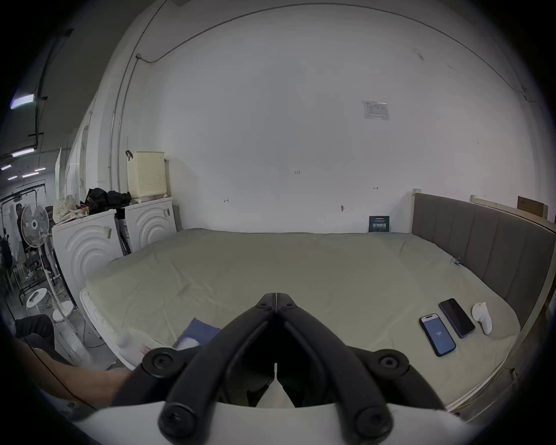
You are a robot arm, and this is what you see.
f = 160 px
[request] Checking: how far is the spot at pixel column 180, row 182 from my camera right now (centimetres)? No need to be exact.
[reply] 149 centimetres
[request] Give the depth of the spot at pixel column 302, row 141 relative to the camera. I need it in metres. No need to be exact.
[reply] 1.15 metres
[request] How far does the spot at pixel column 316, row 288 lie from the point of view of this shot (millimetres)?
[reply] 548 millimetres
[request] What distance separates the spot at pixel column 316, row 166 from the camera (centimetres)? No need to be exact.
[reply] 118 centimetres
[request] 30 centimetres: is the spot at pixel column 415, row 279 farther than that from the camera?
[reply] yes
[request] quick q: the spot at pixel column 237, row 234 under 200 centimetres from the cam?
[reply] yes
